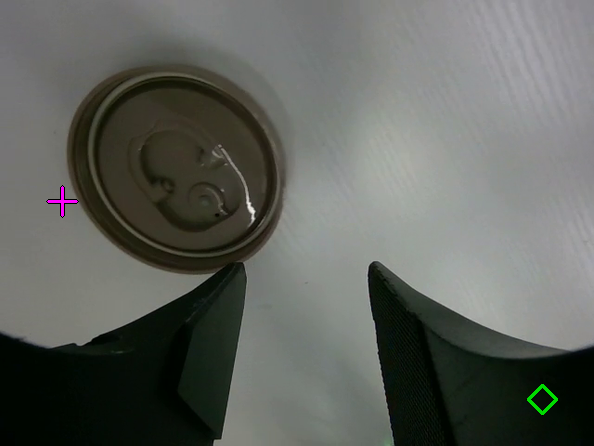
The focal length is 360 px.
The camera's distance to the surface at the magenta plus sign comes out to 21.7 cm.
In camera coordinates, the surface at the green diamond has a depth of 4.3 cm.
